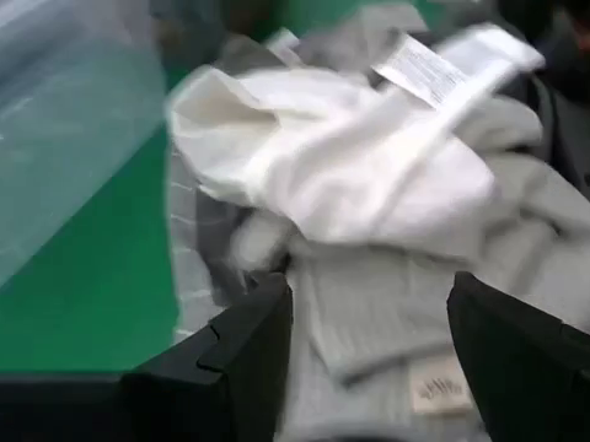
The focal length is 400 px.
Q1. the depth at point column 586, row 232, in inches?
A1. 7.0 inches

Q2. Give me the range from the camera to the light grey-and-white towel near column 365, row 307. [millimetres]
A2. 208 millimetres

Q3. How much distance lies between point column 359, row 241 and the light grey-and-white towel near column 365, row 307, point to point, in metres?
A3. 0.042 metres

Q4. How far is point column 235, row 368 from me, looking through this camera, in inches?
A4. 2.5 inches

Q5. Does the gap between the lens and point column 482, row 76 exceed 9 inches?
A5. no

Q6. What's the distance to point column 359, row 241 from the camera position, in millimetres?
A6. 188 millimetres

